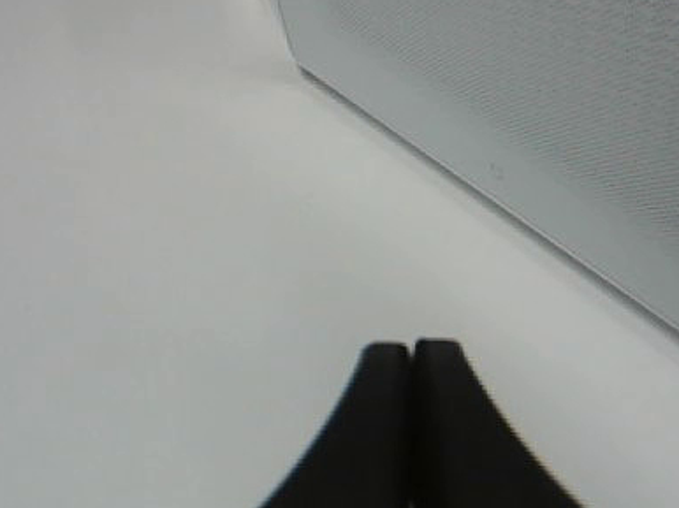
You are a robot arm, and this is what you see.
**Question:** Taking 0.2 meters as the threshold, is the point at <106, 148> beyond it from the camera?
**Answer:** yep

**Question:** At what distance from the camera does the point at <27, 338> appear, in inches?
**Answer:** 18.2 inches

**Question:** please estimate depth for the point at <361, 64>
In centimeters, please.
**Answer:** 48.5 centimeters

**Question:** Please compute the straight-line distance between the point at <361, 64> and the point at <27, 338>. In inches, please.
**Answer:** 8.9 inches

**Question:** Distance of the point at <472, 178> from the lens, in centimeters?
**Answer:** 46.3 centimeters

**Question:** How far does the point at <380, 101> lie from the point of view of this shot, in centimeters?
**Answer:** 49.5 centimeters

